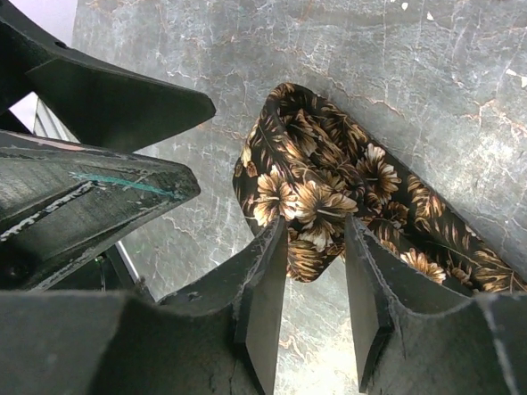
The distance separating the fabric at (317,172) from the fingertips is 21 mm.
